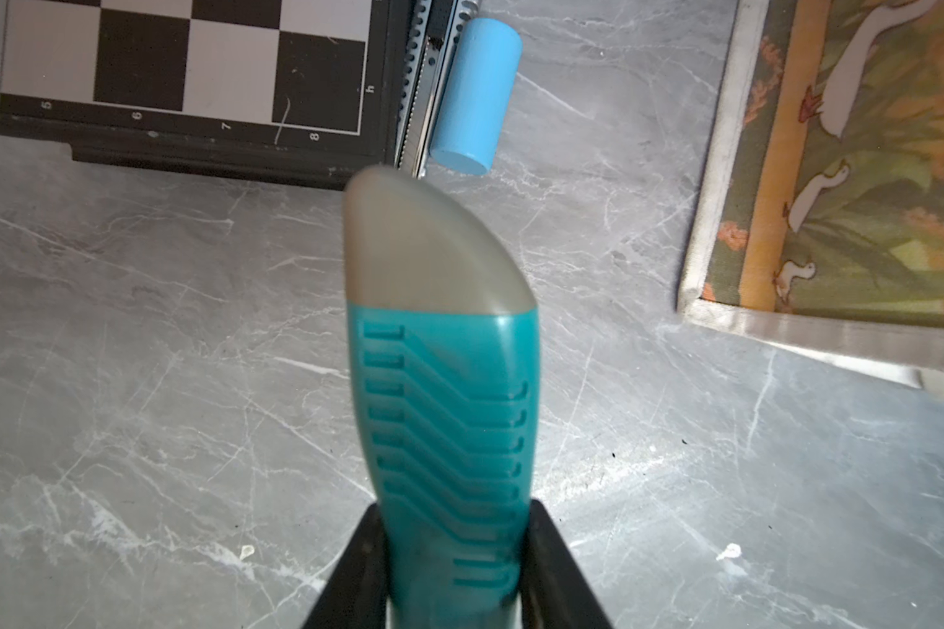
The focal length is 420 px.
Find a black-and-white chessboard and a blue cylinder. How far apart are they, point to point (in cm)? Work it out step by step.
Black-and-white chessboard: pixel (203, 47), depth: about 16.7 cm
Blue cylinder: pixel (484, 70), depth: about 18.3 cm
Offset in the image plane: about 11.4 cm
Depth offset = 18.3 - 16.7 = 1.6 cm
Straight-line distance = sqrt(offset in the image plane^2 + depth offset^2) = sqrt(11.4^2 + 1.6^2) = 11.5 cm
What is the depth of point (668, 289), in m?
0.215
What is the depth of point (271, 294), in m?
0.203
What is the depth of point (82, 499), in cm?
20.1
